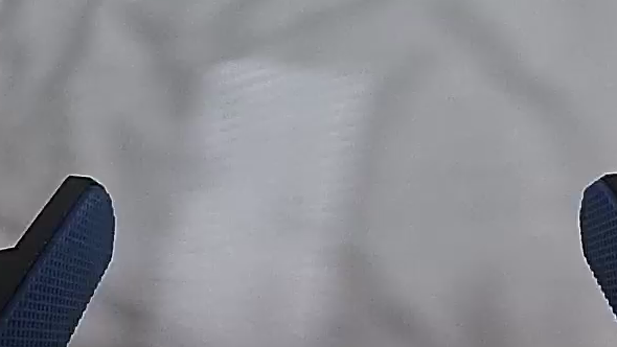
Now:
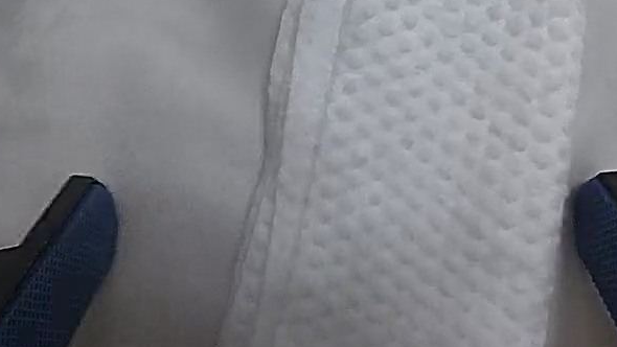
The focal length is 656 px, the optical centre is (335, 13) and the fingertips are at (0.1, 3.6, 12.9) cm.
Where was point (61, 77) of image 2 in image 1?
[83, 129]
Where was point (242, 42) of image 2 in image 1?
[184, 105]
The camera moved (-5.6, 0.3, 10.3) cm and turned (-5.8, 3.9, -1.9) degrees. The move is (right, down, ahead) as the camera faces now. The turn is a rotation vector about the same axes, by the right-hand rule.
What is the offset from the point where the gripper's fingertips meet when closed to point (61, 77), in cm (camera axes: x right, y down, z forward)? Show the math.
Match in image 1: (83, 129)
Lens distortion: too large to triangulate
Depth ~ 14.3 cm
Right of the camera ~ -6.4 cm
Down from the camera ~ 1.5 cm
Offset = (right, down, depth) - fingertips = (-6.4, 1.5, 14.3) - (0.1, 3.6, 12.9) = (-6.5, -2.1, 1.4) cm
Between the fingers? no
